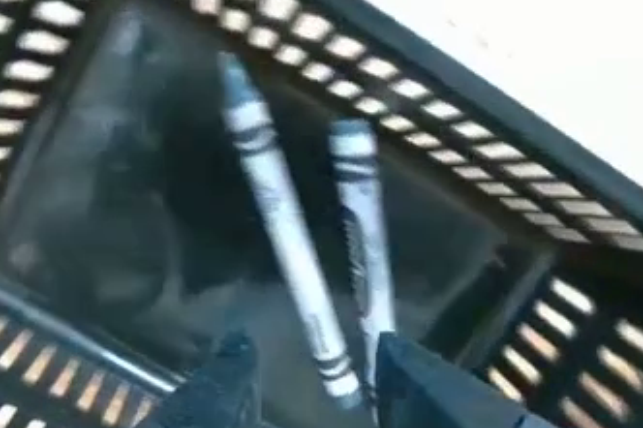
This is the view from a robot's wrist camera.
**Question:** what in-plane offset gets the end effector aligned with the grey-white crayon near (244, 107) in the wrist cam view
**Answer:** 1.6 centimetres to the left, 3.6 centimetres up

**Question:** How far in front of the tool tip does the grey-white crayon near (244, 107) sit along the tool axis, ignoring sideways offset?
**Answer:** 5.3 centimetres

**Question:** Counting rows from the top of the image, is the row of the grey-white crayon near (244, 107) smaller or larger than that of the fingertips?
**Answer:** smaller

